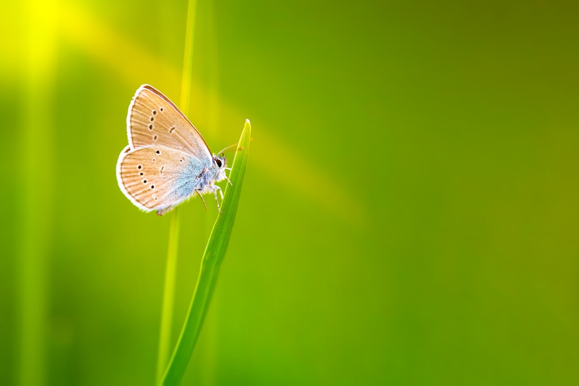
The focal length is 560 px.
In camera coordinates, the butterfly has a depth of 9 centimeters.
